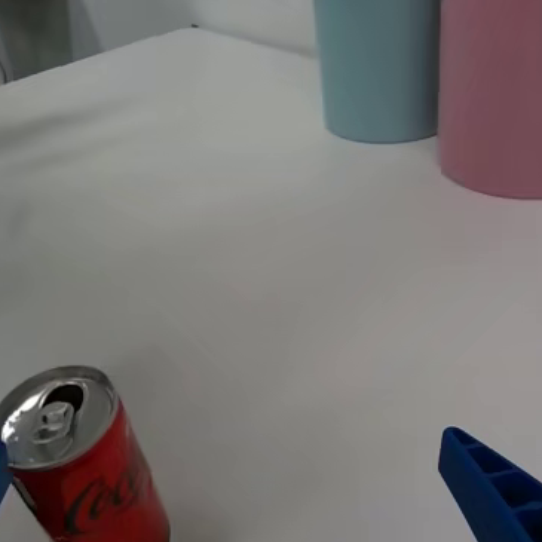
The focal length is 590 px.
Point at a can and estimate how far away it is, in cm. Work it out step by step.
Location: (72, 449)
Opposite edges: (32, 509), (141, 452)
Size in pixels = sqrt((141 - 32)**2 + (509 - 452)**2) = 123 px
True size ~ 4.8 cm
Depth = focal length * true size / size in pixels = 590 * 4.8 / 123 = 23.0 cm
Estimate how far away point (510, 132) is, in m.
0.455
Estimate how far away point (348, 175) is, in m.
0.559
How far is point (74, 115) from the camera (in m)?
0.821
